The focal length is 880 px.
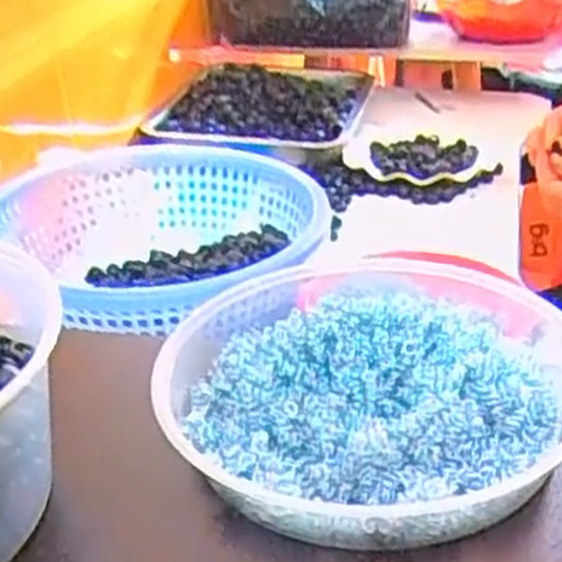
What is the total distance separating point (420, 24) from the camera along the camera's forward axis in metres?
1.258

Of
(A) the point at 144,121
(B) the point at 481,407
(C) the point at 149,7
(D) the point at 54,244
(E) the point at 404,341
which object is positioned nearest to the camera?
(B) the point at 481,407

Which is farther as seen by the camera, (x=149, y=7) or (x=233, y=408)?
(x=149, y=7)

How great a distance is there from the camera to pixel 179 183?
86.0 cm

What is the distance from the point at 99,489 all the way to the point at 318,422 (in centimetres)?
11.7

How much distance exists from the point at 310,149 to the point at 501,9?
41.1 cm

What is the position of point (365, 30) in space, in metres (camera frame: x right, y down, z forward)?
(0.125, -0.354, 1.311)

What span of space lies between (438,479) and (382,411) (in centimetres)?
6.7

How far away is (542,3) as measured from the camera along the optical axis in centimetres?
117.0

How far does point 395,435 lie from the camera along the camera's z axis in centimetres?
42.6

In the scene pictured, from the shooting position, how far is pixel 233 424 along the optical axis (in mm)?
456

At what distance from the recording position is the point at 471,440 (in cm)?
42.2

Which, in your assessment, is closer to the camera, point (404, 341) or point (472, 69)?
point (404, 341)

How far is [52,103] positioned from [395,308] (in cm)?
55.3

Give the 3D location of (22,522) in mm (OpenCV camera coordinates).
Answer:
(-118, 111, 410)

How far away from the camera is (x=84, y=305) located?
626mm

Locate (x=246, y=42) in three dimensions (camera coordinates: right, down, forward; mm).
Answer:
(-46, -337, 1330)

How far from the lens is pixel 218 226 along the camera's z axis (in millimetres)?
854

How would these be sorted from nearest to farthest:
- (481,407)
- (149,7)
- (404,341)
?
(481,407)
(404,341)
(149,7)

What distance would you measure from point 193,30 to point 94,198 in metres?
0.527

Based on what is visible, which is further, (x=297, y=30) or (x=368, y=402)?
(x=297, y=30)

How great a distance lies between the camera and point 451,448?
1.369ft

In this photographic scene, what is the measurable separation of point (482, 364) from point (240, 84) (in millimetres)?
780
